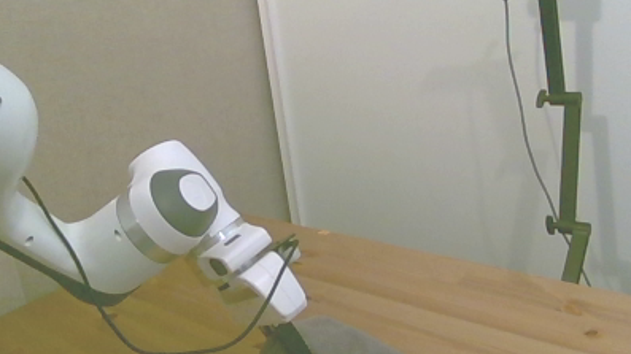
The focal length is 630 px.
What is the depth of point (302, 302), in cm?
70.2
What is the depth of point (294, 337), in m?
0.76
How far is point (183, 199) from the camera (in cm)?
66.2
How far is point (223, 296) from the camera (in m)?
0.84
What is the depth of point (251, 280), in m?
0.69
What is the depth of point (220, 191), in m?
0.77
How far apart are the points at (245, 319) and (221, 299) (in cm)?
5.3
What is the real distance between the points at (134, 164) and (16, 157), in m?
0.23
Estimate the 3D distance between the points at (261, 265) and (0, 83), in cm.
33.1
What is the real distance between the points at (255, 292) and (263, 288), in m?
0.05
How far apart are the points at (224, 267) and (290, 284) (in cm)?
7.6
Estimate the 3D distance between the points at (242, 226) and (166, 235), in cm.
12.9
